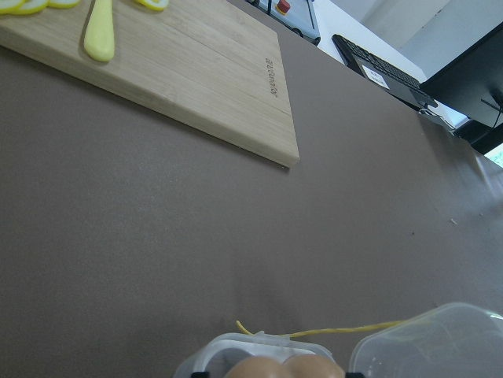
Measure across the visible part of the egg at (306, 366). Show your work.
True size ≈ 2.1 cm
Edges: (284, 366), (338, 366)
Size in pixels = 338 - 284 = 54 px
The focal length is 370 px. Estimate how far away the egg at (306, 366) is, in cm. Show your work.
Depth = focal length · true size / size in pixels = 370 · 2.1 / 54 = 14.4 cm
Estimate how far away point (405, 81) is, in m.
1.15
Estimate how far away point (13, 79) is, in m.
0.24
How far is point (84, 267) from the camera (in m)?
0.21
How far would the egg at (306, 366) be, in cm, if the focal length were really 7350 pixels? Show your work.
Depth = focal length · true size / size in pixels = 7350 · 2.1 / 54 = 285.8 cm
